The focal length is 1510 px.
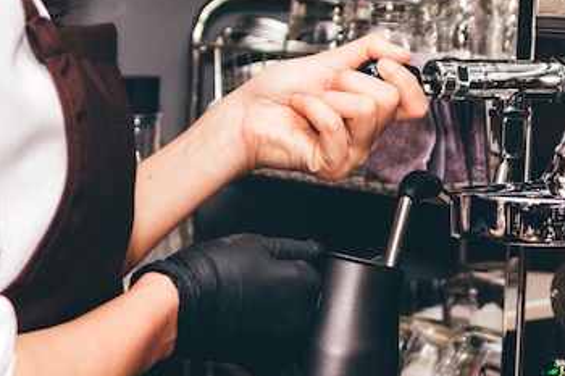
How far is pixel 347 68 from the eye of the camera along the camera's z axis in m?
1.37

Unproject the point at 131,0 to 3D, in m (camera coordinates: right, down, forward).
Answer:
(-0.23, -0.29, 2.34)

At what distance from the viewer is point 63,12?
1.50m

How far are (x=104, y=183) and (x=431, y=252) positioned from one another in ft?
4.13

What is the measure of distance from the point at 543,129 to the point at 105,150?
0.45 meters

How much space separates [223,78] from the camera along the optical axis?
7.31 ft

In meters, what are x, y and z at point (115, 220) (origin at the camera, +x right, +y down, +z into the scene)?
(-0.13, 0.02, 1.16)

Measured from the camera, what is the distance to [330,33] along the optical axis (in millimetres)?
2022

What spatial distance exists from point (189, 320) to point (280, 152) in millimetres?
264

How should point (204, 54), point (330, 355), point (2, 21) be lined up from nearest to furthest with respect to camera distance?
point (2, 21)
point (330, 355)
point (204, 54)

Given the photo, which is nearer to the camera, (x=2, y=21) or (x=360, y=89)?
(x=2, y=21)

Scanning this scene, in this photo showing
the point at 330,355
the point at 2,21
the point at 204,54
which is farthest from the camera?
the point at 204,54

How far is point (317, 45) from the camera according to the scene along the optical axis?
2038mm

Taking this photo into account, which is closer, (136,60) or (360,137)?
(360,137)

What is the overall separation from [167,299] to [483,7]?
2.31 feet

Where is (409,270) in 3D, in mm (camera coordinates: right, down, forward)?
(197, 128, 2339)

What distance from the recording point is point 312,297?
126 centimetres

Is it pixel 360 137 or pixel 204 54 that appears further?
pixel 204 54

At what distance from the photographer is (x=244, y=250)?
126cm

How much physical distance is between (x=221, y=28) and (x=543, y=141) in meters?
1.05

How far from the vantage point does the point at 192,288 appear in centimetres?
119

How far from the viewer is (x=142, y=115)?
214 centimetres

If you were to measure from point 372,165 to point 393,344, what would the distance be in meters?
0.58
